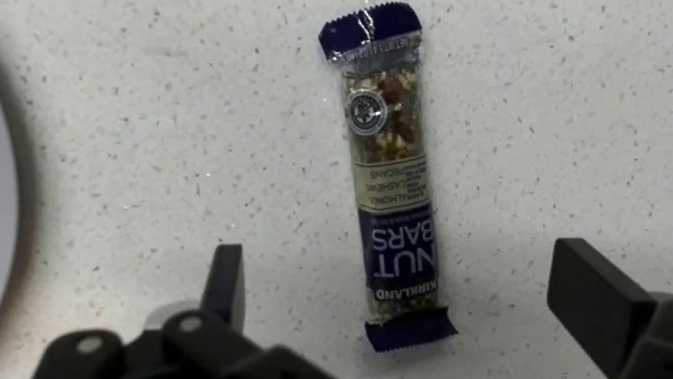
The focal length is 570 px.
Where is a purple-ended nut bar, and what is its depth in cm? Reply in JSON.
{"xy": [395, 182], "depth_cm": 26.0}
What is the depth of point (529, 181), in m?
0.288
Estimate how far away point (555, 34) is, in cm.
27.2
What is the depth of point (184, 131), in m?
0.260
